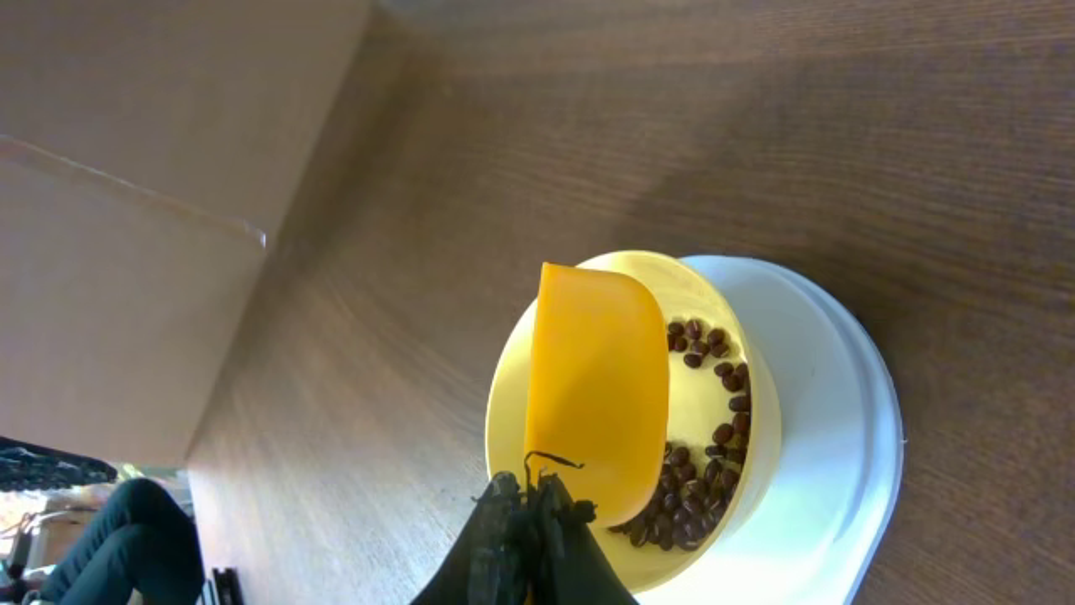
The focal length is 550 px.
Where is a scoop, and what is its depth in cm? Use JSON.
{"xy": [598, 352], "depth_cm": 12.8}
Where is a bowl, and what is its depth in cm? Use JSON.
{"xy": [677, 283], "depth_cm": 20.0}
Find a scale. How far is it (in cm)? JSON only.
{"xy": [793, 557], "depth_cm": 18.2}
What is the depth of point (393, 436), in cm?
44.7
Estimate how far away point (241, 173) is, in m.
0.818
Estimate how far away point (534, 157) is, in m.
0.420
